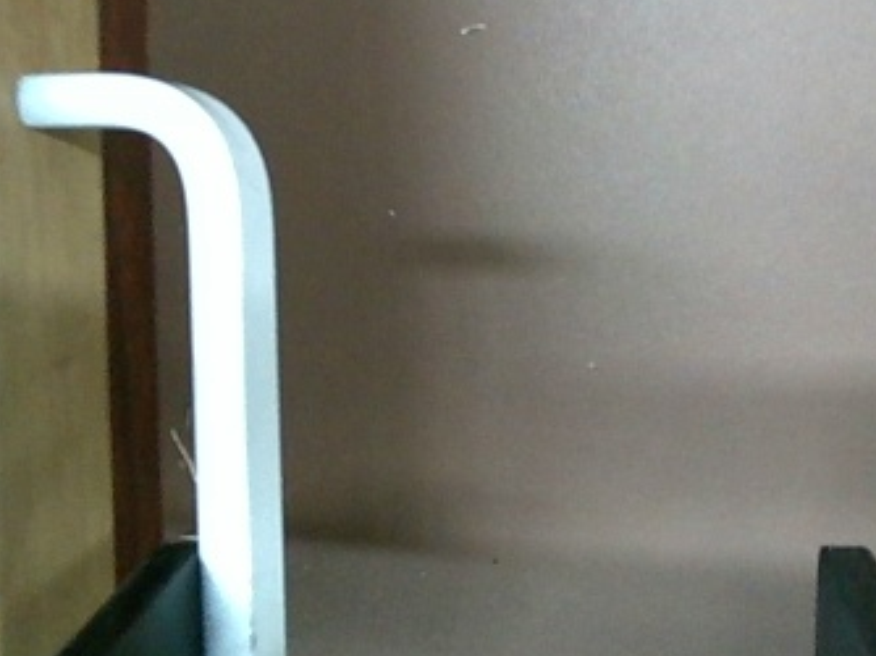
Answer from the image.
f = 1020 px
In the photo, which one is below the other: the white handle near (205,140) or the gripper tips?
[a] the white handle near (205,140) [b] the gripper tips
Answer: b
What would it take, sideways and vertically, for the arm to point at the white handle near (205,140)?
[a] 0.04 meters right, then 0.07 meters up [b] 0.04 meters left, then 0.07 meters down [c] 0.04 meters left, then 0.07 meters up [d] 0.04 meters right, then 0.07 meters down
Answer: c
